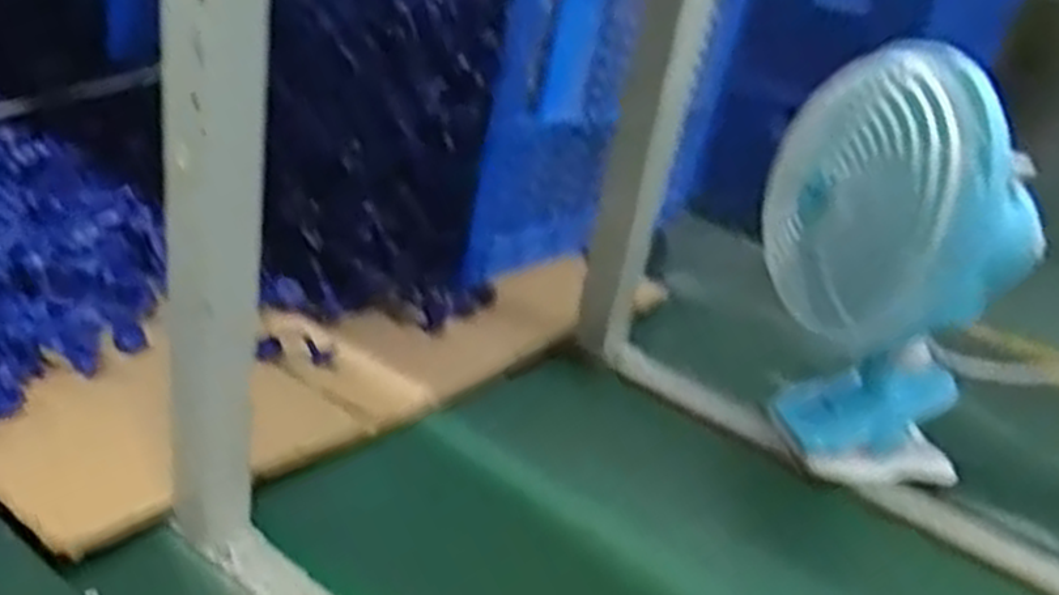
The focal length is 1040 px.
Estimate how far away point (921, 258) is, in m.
0.71
